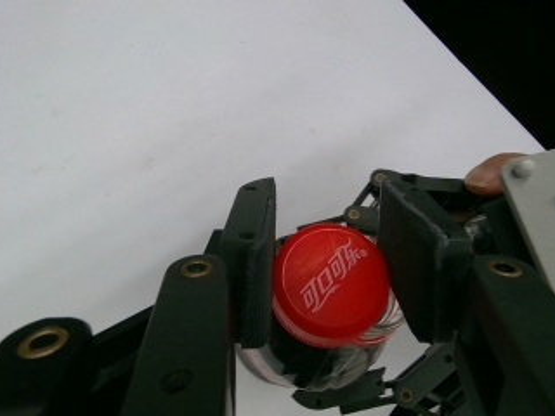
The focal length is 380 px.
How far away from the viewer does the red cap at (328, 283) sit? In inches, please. 3.8 inches.
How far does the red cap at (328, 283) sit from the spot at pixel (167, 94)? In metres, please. 0.292 metres.
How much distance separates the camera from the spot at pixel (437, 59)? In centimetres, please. 44.4 centimetres.
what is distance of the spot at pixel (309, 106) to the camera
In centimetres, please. 37.4 centimetres.
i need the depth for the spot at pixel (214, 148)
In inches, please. 13.1 inches.
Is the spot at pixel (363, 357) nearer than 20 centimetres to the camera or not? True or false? True.
